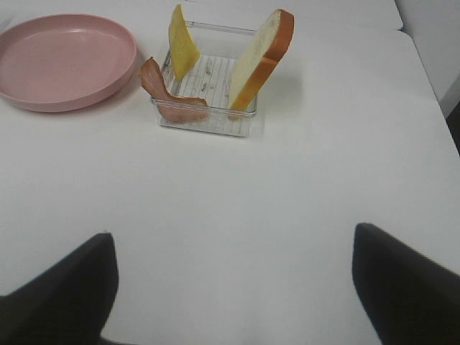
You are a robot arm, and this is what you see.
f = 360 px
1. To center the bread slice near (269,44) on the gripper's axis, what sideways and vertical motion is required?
Right 5.2 cm, up 4.8 cm.
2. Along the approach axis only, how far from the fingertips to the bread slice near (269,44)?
Roughly 33.6 cm.
